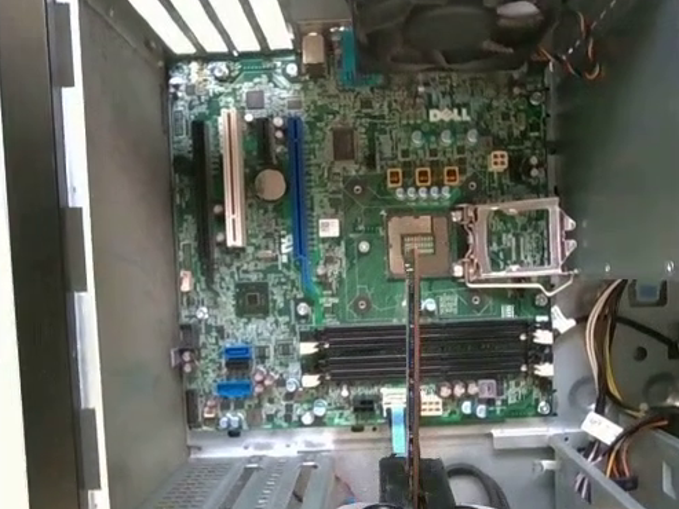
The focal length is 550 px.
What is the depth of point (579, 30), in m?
0.29
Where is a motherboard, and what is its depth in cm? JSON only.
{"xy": [320, 171], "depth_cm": 35.6}
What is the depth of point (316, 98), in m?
0.35
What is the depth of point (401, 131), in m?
0.35
